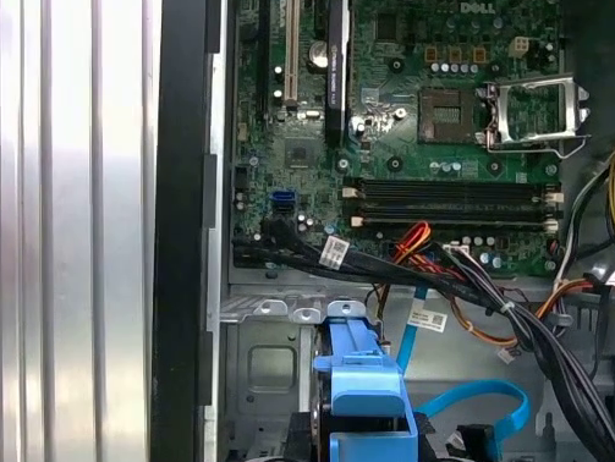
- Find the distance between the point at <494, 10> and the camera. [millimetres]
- 368 mm.
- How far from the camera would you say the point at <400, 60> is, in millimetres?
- 368 mm or so.
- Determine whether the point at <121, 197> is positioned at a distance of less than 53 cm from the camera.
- Yes
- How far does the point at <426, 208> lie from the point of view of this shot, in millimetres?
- It's about 354 mm away.
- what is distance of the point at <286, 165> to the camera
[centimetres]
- It's about 36.4 cm away.
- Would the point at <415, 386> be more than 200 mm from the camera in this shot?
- Yes
